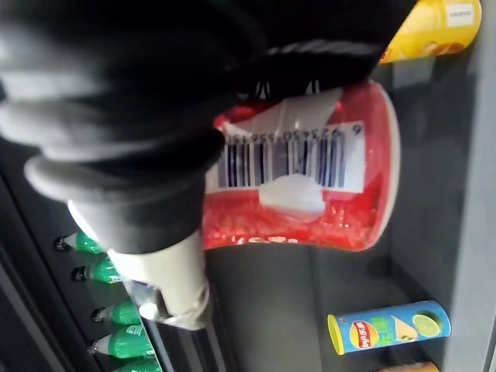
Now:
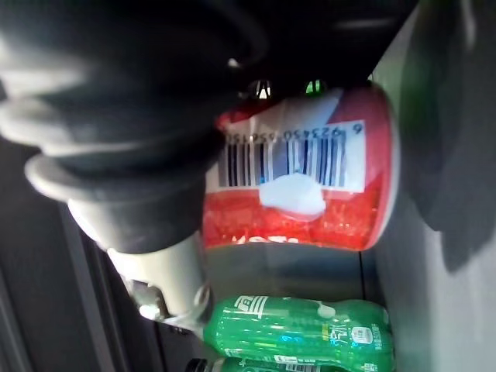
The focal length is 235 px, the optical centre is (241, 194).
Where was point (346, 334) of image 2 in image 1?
hidden
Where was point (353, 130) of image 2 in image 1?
moved
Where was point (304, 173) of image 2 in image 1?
moved
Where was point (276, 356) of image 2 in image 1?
hidden
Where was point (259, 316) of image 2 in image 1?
hidden
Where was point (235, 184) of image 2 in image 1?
moved
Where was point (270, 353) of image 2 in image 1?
hidden
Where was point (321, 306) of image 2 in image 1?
hidden
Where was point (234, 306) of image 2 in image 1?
hidden
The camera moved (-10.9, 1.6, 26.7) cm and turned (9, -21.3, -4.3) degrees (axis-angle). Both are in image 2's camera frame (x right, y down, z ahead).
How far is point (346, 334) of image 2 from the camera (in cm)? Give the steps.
In image 1: hidden, so can't triangulate
Depth ≈ 19.7 cm
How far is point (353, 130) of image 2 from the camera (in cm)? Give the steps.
In image 1: it moved, so can't triangulate
Depth ≈ 7.8 cm
